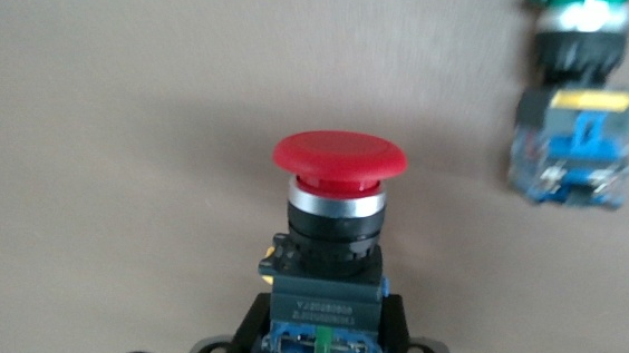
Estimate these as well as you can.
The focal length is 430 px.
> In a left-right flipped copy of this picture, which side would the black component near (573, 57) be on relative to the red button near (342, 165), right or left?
left
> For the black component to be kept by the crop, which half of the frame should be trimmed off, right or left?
left
